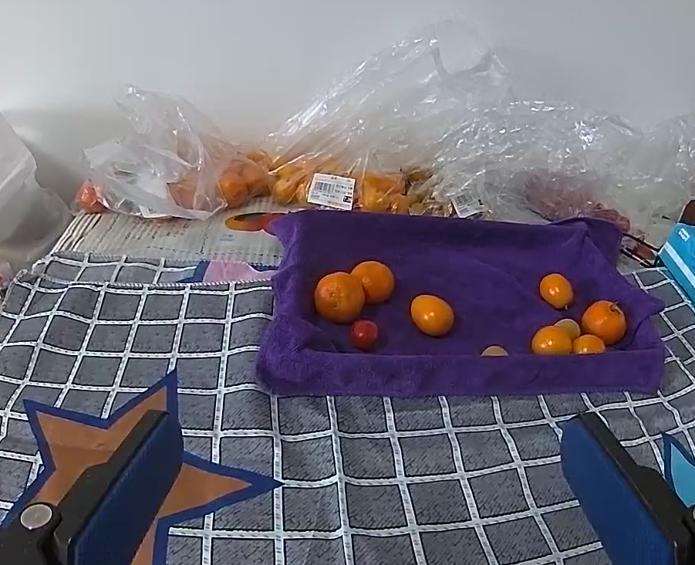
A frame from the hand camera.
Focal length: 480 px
Is the point at [363, 21] or the purple towel-lined tray at pixel [457, 375] the nearer one? purple towel-lined tray at pixel [457, 375]
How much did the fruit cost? Can't tell from the photo
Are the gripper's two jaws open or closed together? The jaws are wide open, with a large gap between them.
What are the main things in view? Fruit, purple cloth-lined tray, plastic bags, checked tablecloth, gripper jaws
Depth order question: does the small red tomato-like fruit at pixel [364, 334] come after the grey checked tablecloth at pixel [380, 479] going away from the camera? Yes or no? Yes
Need depth of the point at [175, 302] from the camera. (in metres) Round it. 0.41
